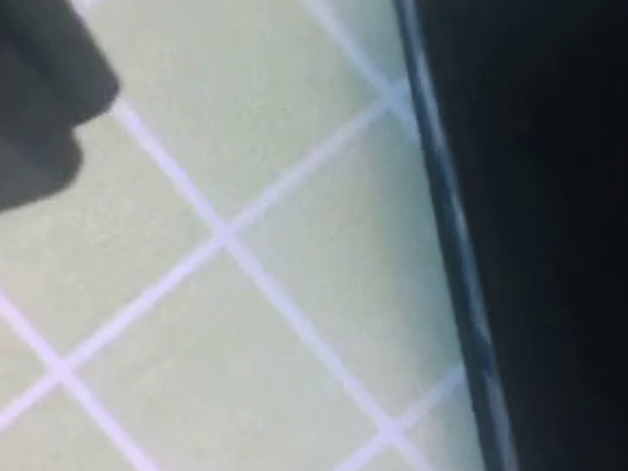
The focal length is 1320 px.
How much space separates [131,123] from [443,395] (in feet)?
0.244

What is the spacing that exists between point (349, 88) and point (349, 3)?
15 millimetres

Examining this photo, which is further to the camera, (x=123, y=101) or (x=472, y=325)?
(x=123, y=101)

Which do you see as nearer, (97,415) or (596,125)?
(596,125)

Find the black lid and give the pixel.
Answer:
(613, 317)

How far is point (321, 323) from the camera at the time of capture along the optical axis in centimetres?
24.0

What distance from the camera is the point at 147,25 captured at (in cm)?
24.0

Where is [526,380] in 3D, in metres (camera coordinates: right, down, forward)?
(0.033, 0.022, 0.202)

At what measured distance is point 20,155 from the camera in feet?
0.413

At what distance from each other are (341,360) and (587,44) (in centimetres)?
7.4

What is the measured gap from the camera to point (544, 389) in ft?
0.663

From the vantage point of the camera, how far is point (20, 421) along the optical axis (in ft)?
0.802

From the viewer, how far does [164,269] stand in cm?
24.2

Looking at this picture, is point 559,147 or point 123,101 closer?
point 559,147

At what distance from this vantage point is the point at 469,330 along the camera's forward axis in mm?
214

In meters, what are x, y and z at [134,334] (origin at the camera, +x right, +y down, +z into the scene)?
(-0.032, 0.018, 0.243)

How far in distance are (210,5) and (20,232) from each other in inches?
2.08

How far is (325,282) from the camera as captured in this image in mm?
240
